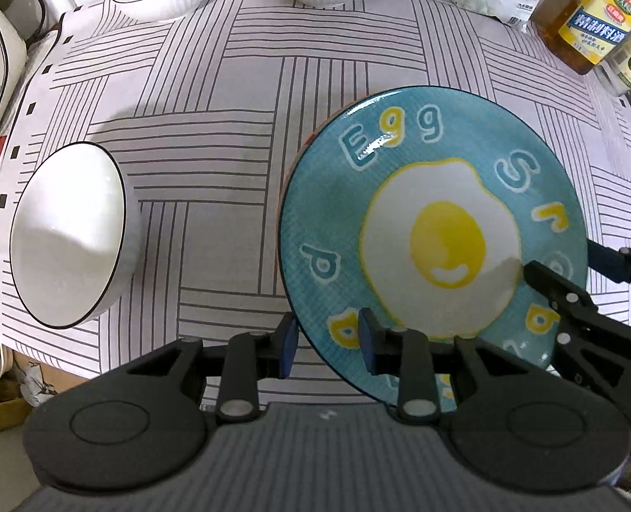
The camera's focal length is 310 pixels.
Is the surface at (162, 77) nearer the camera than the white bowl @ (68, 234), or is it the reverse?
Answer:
the white bowl @ (68, 234)
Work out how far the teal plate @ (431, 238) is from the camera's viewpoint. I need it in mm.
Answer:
186 mm
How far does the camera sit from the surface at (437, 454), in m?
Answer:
0.046 m
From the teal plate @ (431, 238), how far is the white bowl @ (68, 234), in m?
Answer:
0.267 m
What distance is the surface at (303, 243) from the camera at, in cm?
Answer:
16.2 cm
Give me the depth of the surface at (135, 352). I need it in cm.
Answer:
18.4 cm
